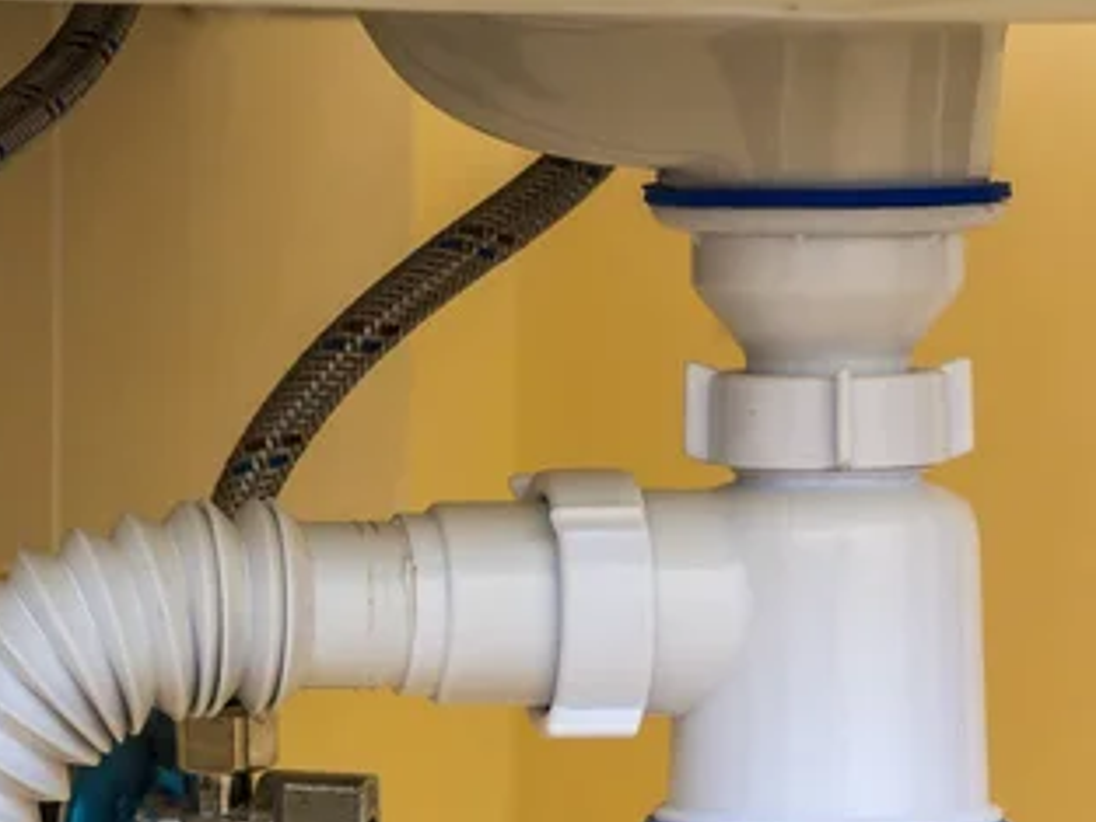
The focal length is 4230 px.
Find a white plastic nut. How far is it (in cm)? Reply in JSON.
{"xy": [828, 417], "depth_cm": 87.0}
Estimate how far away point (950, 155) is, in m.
0.865
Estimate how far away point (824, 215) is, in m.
0.859
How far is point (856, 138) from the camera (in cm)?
85.5
